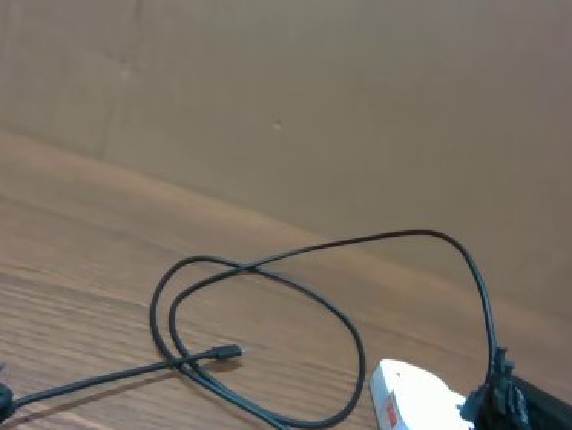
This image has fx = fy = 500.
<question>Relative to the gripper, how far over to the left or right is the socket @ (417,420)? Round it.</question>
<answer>11 cm to the right</answer>
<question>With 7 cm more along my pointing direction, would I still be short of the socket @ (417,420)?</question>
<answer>Yep</answer>
